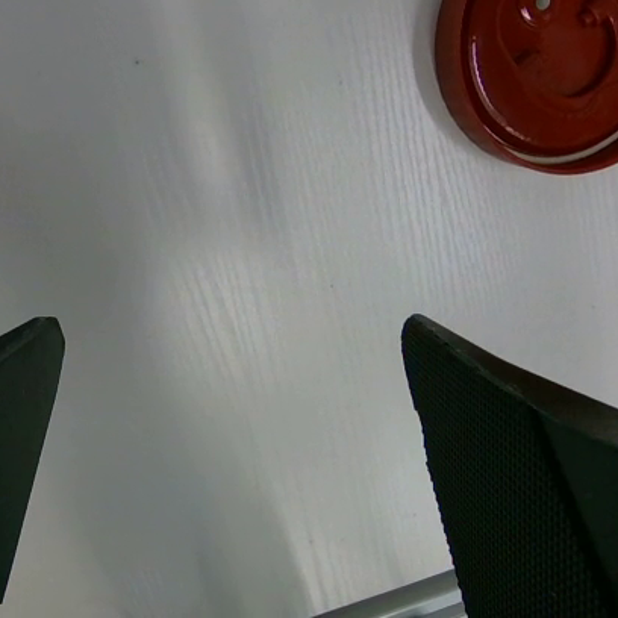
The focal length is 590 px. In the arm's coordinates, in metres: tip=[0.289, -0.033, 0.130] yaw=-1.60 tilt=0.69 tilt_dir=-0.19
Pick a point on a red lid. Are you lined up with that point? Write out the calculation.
Red lid: at (568, 26)
Spot straight below the gripper: (196, 249)
Error right in the image ≈ 0.163 m
Error up in the image ≈ 0.096 m
Image right, in the arm's axes = (cos(yaw), sin(yaw)) = (cos(-1.60), sin(-1.60)) = (-0.029, -1.000)
Image up, in the arm's axes = (-sin(yaw), cos(yaw)) = (1.000, -0.029)
Move = error right × image right + error up × image up = 0.163 × (-0.029, -1.000) + 0.096 × (1.000, -0.029) = (0.091, -0.166) m
New position = tip + move = (0.289, -0.033) + (0.091, -0.166) = (0.380, -0.199) m
Length of the move = √(0.091² + (-0.166)²) = 0.189 m
Lined up (within 0.02 m)? 0.189 ≥ 0.02, so no
